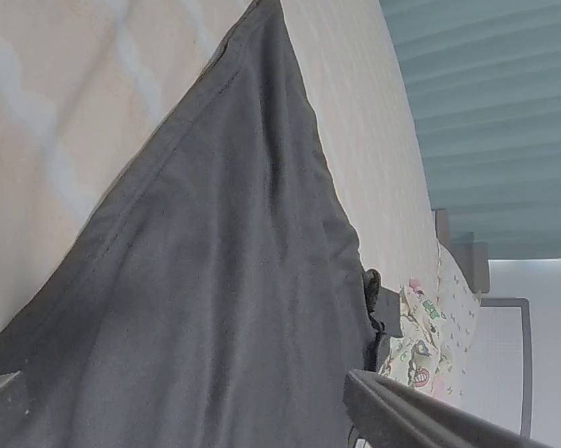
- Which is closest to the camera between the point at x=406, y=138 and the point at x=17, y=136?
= point at x=17, y=136
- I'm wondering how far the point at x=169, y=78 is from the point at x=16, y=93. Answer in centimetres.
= 10.2
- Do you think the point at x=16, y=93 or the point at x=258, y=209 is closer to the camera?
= point at x=16, y=93
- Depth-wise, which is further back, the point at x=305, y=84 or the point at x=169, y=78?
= point at x=305, y=84
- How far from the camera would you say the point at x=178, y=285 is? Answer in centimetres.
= 19.3
